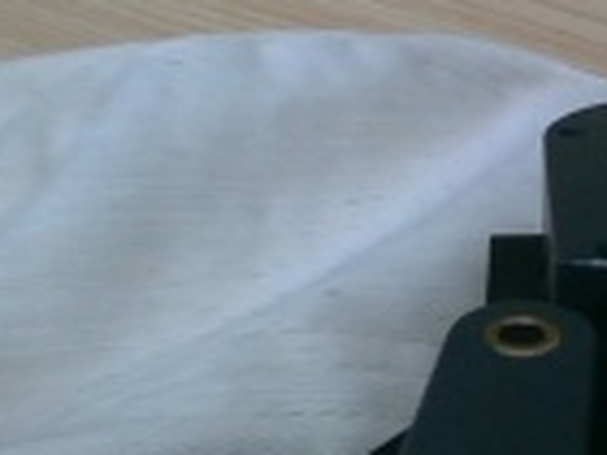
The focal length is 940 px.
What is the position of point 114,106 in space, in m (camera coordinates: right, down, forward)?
(-0.039, -0.027, 0.216)

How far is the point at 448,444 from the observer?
0.062 metres

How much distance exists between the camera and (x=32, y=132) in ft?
0.733

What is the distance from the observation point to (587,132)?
11.0 centimetres

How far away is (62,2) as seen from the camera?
0.854ft

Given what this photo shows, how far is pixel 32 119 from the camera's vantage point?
0.740 feet

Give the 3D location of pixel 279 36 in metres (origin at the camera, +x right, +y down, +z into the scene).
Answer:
(-0.005, -0.042, 0.212)

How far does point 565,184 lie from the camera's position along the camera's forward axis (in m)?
0.093

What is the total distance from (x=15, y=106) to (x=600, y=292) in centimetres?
17.8

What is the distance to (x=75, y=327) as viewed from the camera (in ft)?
0.630

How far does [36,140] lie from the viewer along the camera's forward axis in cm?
22.2

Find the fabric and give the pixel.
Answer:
(58, 275)
